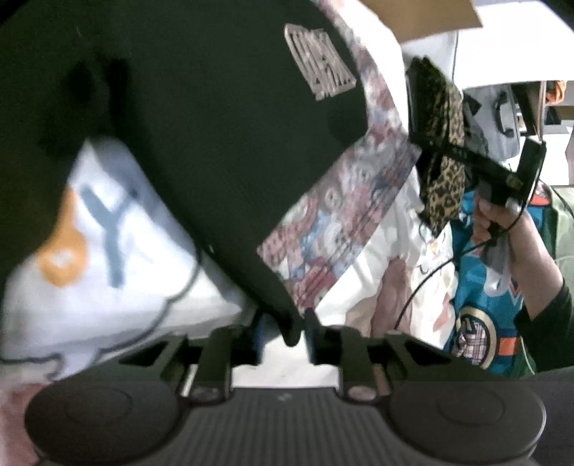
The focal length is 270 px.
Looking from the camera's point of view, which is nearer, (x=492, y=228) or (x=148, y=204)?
(x=148, y=204)

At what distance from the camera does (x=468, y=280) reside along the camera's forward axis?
46.1 cm

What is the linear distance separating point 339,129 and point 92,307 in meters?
0.23

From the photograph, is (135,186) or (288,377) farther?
(288,377)

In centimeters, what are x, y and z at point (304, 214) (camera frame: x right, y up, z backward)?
(1.5, 2.4, -18.1)

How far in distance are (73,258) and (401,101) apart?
0.44 m

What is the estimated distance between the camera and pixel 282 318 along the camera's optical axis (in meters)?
0.14

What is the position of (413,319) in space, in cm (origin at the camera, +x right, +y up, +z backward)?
(19.0, -10.3, -34.0)

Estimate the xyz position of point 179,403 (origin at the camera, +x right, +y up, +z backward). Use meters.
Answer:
(-0.024, -0.036, -0.050)

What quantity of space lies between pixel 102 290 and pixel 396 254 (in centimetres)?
28.7

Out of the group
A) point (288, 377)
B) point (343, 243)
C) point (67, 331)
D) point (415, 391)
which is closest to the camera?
point (415, 391)

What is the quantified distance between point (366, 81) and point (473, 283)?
45.3 centimetres

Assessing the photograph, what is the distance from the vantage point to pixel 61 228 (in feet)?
0.28

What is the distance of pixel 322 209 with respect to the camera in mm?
196

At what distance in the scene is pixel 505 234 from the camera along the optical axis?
260 millimetres

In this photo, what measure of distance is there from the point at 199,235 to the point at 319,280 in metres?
0.10

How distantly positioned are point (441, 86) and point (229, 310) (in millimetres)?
493

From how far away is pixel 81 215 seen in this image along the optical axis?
0.305 feet

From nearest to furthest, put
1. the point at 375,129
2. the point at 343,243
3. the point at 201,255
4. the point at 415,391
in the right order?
the point at 415,391 < the point at 201,255 < the point at 343,243 < the point at 375,129

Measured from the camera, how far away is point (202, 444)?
1.52 inches

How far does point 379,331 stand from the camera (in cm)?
26.5

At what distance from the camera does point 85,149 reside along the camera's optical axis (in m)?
0.09
